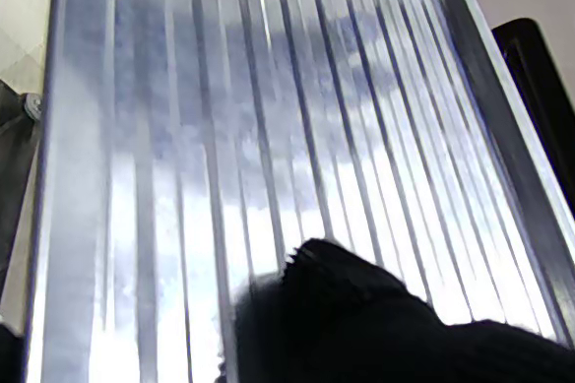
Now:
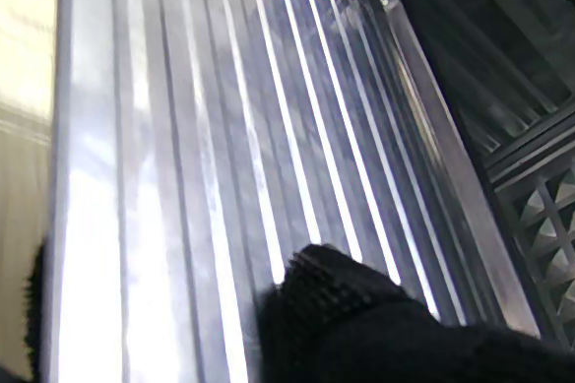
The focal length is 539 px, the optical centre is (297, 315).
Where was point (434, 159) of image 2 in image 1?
hidden
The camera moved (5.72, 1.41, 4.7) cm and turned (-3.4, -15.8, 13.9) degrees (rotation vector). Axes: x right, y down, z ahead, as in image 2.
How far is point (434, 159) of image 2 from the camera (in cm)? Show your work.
Same point in image 1: hidden, so can't triangulate
Depth by eye ~ 18.3 cm
